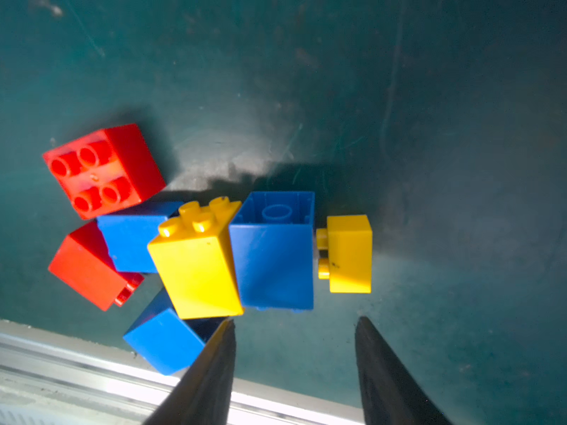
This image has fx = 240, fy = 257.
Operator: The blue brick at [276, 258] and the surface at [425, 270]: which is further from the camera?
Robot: The surface at [425, 270].
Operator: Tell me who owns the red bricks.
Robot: Can't tell from the photo.
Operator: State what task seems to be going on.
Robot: A gripper appears to be positioned to pick up or sort toy building bricks.
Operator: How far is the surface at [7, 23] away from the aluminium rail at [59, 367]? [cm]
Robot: ~22.8 centimetres.
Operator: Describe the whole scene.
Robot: A cluster of red, blue and yellow toy building bricks lies on a dark green surface with some scratches. Two dark gripper fingers reach in from the bottom edge, near the bricks. A pale metallic rail runs along the lower left of the view.
